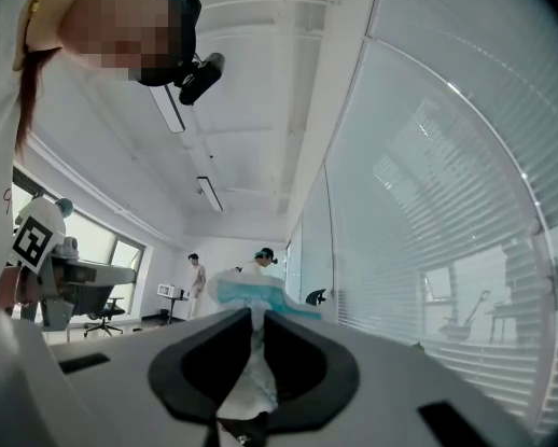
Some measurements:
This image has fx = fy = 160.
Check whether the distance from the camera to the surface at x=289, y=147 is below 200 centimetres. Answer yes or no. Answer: no
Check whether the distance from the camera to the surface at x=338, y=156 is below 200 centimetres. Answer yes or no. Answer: yes
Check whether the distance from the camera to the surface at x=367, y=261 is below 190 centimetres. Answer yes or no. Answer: yes
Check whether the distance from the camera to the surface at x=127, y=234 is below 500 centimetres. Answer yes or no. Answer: yes
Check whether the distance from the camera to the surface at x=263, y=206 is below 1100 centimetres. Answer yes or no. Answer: yes
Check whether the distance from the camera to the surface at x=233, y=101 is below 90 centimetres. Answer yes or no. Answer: no
